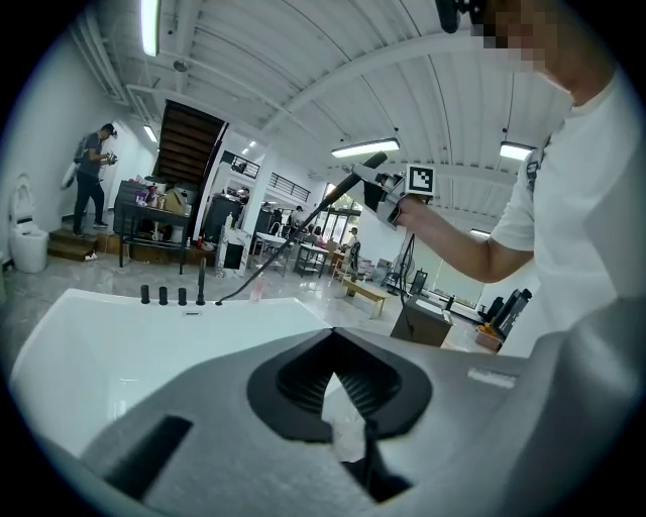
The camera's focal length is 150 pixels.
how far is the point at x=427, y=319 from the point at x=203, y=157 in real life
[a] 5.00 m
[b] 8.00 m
[a]
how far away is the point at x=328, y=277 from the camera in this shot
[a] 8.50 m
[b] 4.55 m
[b]
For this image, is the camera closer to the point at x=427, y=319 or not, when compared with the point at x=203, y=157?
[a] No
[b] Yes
[b]
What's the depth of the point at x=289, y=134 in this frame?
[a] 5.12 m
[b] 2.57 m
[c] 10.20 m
[b]
